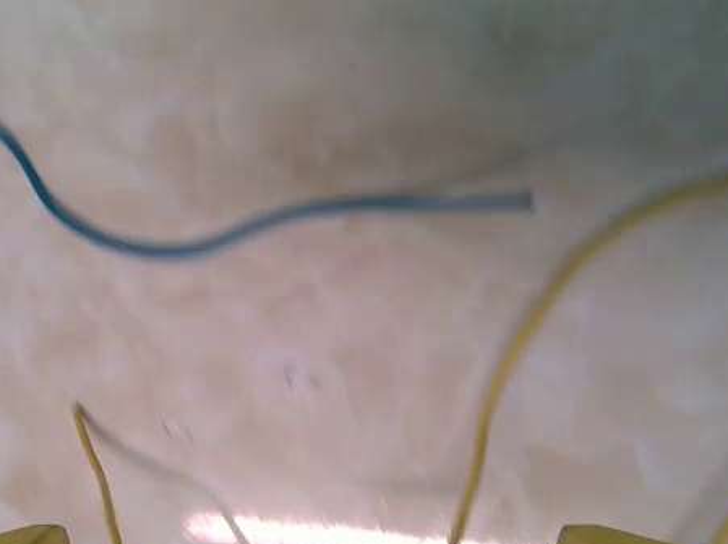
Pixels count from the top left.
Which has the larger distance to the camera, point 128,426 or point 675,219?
point 128,426
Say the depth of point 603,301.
about 182 millimeters
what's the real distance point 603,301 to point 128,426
about 165 millimeters
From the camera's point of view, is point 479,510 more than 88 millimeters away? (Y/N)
Y
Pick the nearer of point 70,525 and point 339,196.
point 339,196
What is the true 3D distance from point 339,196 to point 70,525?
about 165 millimeters
